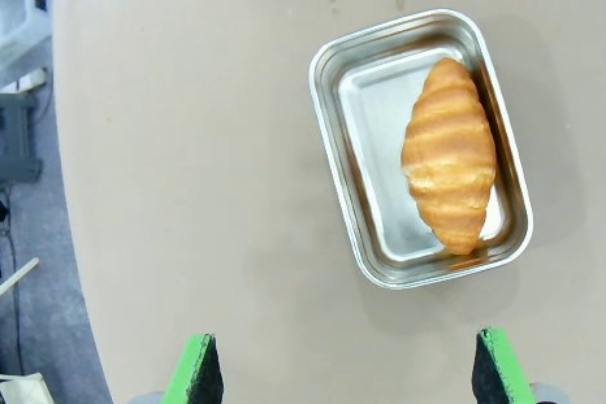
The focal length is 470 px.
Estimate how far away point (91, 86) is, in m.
0.441
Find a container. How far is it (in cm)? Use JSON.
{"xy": [0, 18], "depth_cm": 150.1}
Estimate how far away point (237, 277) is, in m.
0.417
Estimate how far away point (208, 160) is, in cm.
41.4
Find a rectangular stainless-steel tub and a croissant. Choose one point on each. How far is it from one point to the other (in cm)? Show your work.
Rectangular stainless-steel tub: pixel (367, 74), depth ≈ 37.1 cm
Croissant: pixel (449, 155), depth ≈ 32.2 cm
Gap in the image plane ≈ 9.0 cm
Depth gap = 37.1 - 32.2 = 4.9 cm
Distance = √(gap in the image plane² + depth gap²) = √(9.0² + 4.9²) = 10.2 cm
